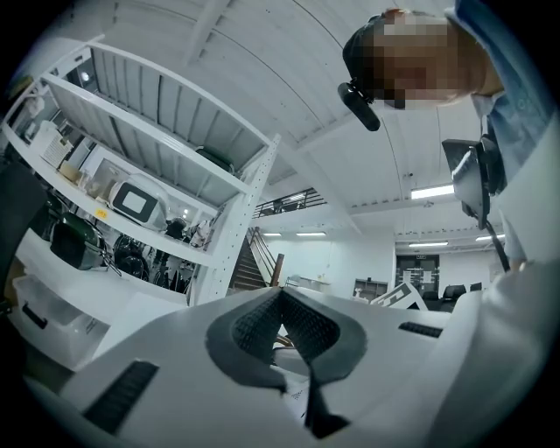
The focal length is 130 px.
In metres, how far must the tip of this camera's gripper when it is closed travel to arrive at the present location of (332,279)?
4.162

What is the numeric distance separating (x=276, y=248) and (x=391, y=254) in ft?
13.672

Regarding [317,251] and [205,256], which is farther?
[317,251]

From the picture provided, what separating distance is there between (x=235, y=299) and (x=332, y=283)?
13.759 ft

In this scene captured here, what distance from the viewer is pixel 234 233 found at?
2.079 feet

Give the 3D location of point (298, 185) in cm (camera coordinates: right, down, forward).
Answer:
(63.4, -132.2, 434.9)

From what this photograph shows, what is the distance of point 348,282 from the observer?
3285mm

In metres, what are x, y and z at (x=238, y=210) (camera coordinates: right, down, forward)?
(-0.231, -0.075, 0.709)

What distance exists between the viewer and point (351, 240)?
3.796 metres

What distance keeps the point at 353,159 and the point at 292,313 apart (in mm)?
2335

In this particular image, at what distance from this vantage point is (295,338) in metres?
0.081

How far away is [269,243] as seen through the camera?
19.575 ft

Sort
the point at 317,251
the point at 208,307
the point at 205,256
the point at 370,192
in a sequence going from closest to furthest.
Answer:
the point at 208,307
the point at 205,256
the point at 370,192
the point at 317,251

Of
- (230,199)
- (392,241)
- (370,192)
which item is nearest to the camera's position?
(230,199)

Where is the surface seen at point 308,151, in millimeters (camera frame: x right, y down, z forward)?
(458, -1171, 1958)

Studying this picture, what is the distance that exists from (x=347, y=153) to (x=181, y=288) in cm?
269.7

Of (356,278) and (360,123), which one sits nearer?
(360,123)

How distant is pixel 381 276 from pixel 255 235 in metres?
4.463

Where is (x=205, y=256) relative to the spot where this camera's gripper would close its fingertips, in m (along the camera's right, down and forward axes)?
(-0.341, 0.093, 0.422)

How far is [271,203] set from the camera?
235.08 inches

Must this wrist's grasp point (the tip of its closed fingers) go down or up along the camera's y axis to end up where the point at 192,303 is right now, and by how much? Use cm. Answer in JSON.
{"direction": "down", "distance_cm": 51.2}

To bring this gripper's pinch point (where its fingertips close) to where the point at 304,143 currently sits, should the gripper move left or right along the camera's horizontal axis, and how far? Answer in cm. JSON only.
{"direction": "right", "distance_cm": 33.1}

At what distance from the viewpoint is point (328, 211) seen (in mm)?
3379

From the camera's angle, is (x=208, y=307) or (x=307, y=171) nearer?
(x=208, y=307)

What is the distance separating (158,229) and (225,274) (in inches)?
18.77

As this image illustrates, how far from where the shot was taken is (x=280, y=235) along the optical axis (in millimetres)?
5779

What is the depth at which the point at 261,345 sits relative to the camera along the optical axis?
2.89 inches
